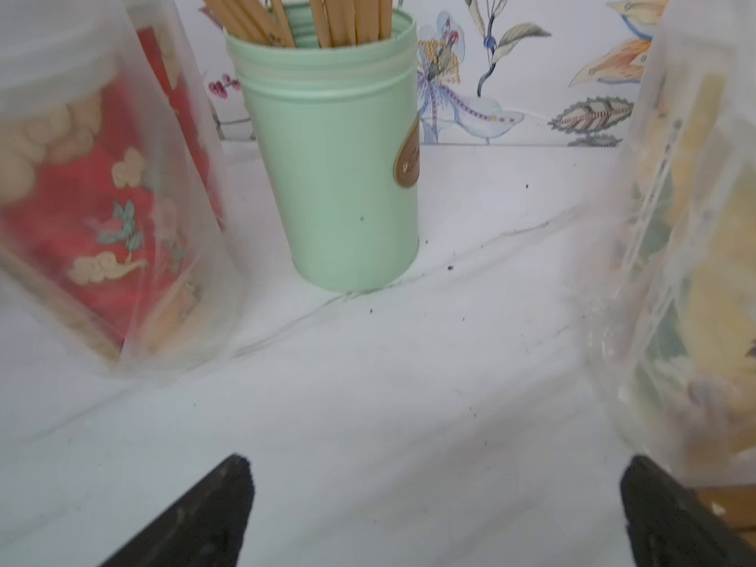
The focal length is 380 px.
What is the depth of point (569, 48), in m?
0.42
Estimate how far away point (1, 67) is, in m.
0.12
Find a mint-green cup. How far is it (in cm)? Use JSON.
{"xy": [331, 103], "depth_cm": 18.5}
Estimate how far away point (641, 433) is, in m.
0.22
